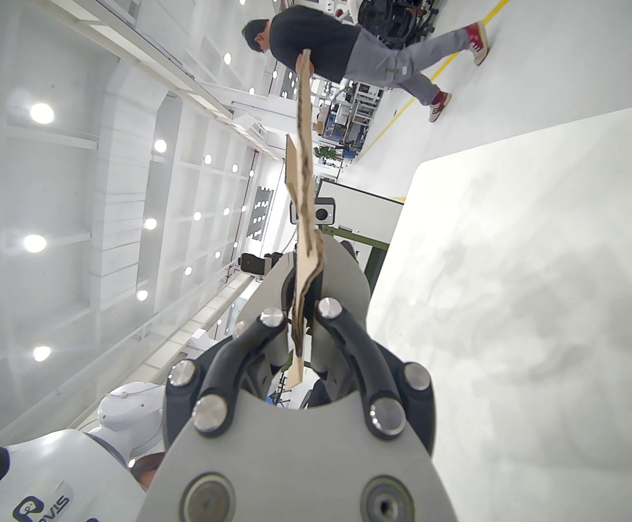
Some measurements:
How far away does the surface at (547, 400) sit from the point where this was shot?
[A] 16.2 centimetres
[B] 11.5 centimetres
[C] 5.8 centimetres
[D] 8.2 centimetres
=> [A]
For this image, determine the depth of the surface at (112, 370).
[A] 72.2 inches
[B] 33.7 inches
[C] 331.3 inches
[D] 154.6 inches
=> [D]
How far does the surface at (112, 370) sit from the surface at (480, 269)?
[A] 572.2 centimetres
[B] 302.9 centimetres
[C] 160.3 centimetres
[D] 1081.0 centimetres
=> [A]
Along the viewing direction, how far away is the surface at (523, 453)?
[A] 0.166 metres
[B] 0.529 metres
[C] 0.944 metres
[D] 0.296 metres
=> [A]
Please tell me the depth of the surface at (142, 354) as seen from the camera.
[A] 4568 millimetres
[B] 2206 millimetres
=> [A]
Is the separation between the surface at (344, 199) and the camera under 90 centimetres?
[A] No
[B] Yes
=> [A]
